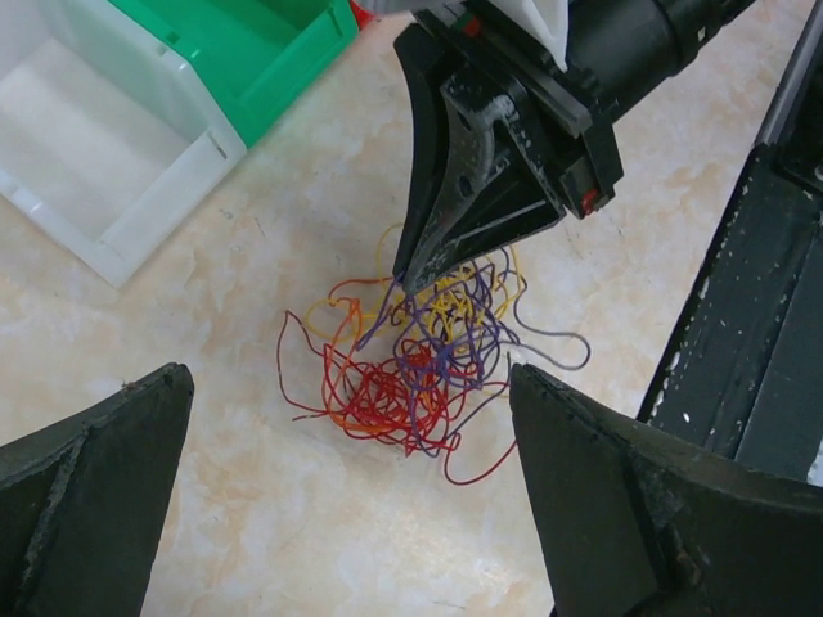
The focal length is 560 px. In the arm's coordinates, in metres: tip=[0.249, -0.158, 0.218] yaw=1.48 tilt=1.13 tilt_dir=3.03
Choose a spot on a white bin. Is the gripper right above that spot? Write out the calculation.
White bin: at (34, 82)
Spot straight below the gripper: (330, 425)
Error right in the picture ≈ -0.206 m
Error up in the picture ≈ 0.226 m
Picture right, in the arm's axes = (cos(yaw), sin(yaw)) = (cos(1.48), sin(1.48)) = (0.091, 0.996)
Picture up, in the arm's axes = (-sin(yaw), cos(yaw)) = (-0.996, 0.091)
Move = error right × picture right + error up × picture up = -0.206 × (0.091, 0.996) + 0.226 × (-0.996, 0.091) = (-0.244, -0.185) m
New position = tip + move = (0.249, -0.158) + (-0.244, -0.185) = (0.005, -0.343) m
Distance to move = √((-0.244)² + (-0.185)²) = 0.306 m
Lined up (within 0.02 m)? 0.306 ≥ 0.02, so no
